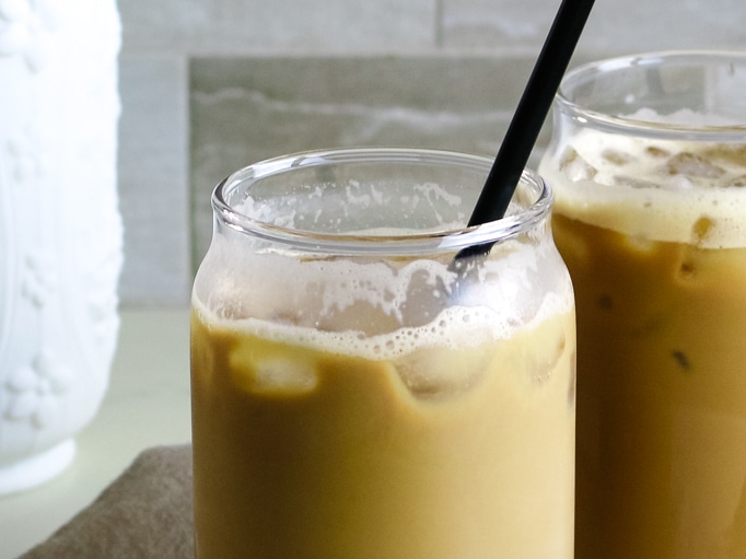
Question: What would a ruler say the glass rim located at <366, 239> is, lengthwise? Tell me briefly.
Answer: Around 0.063 meters, longest side.

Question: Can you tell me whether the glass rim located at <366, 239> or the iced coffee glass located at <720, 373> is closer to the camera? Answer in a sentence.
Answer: Pretty sure it's the glass rim.

